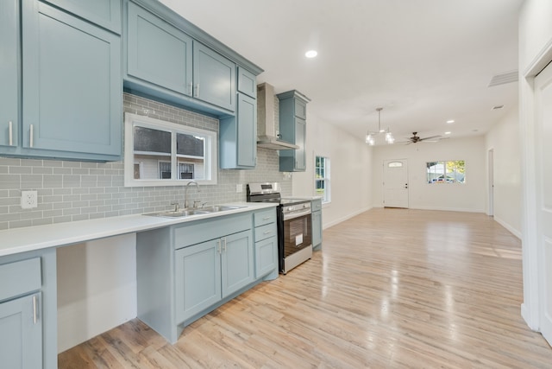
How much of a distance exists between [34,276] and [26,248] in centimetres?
16

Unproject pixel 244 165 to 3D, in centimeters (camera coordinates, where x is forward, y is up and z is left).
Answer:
(301, 24, 40)

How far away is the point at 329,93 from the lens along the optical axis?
13.6 ft

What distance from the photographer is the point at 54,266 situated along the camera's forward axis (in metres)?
1.25

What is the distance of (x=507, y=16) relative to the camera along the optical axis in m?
2.23

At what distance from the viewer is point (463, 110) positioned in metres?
5.21

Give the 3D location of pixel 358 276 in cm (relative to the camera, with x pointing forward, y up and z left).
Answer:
(306, -117, -105)

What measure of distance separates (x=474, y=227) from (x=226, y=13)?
22.8ft

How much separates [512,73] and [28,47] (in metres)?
5.23

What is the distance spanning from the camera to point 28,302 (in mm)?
1156

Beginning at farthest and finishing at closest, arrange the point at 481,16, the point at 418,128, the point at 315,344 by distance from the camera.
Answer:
the point at 418,128
the point at 481,16
the point at 315,344

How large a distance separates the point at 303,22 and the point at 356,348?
9.24 feet

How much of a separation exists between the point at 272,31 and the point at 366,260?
3272mm

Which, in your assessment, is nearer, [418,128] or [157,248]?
[157,248]

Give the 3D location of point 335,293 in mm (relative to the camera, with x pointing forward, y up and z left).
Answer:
(2602, -1181, -642)

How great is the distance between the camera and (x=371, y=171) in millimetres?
10328

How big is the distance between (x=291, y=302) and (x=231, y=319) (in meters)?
0.63

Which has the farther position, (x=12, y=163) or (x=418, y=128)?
(x=418, y=128)

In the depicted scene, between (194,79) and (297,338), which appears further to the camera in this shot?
(194,79)

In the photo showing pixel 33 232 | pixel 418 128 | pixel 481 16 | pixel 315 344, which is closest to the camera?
pixel 33 232

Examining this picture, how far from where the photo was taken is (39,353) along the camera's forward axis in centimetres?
119

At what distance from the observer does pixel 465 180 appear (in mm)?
8617

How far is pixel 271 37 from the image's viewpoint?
253 cm
